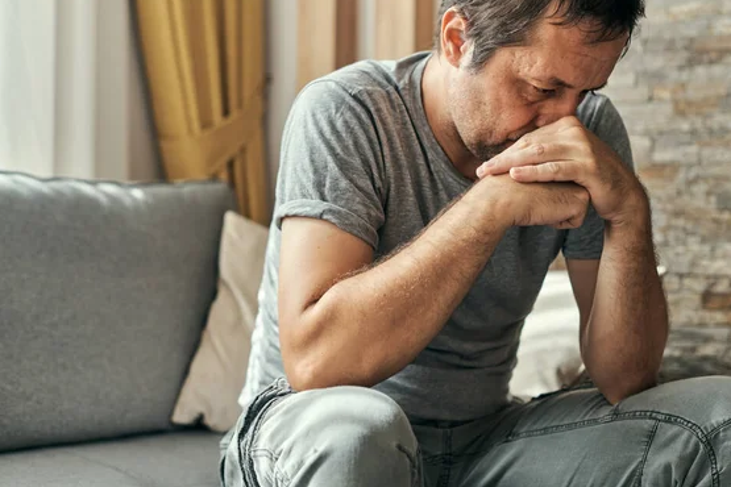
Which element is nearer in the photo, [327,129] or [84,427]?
[327,129]

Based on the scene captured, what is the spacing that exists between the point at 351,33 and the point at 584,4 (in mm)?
1279

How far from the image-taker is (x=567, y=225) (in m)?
1.39

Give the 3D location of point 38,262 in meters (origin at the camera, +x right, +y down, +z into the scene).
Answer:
(-0.56, 0.03, 1.80)

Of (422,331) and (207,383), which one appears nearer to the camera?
(422,331)

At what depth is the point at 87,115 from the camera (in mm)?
2303

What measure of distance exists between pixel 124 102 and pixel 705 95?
1289 millimetres

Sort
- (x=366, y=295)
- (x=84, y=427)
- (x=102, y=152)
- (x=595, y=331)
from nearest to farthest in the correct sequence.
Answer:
1. (x=366, y=295)
2. (x=595, y=331)
3. (x=84, y=427)
4. (x=102, y=152)

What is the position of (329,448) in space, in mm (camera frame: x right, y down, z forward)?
(-36, 206, 1050)

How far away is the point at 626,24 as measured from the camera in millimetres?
1404

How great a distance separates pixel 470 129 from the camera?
57.8 inches

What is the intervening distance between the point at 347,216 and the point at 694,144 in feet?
3.51

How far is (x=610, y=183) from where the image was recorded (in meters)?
1.38

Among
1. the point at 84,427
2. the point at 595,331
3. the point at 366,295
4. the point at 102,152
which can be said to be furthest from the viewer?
the point at 102,152

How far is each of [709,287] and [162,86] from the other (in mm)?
1310

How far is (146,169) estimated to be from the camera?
2.56 meters

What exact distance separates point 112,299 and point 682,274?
1144 millimetres

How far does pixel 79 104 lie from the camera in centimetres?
229

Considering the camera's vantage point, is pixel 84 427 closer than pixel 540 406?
No

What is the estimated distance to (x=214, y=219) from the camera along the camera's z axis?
2145 millimetres

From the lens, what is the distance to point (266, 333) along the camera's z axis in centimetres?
154

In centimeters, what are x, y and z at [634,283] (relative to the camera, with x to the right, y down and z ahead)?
(38, 6, 147)

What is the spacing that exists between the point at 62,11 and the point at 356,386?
1.39m
